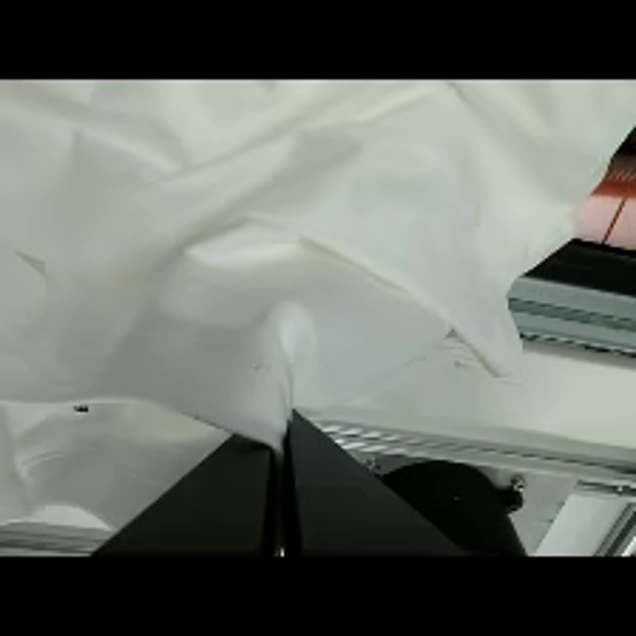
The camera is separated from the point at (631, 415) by 43.2 cm.
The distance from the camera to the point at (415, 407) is 41.6 cm.
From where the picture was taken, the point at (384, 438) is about 41.8 cm away.
